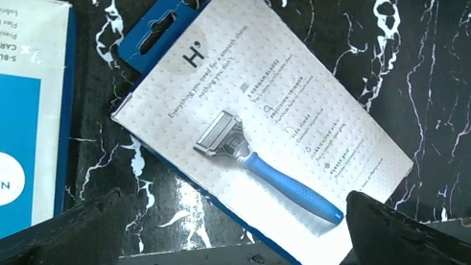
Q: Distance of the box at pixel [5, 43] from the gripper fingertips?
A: Estimated at 14.1 centimeters.
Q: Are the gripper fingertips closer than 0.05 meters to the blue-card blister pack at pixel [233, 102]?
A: No
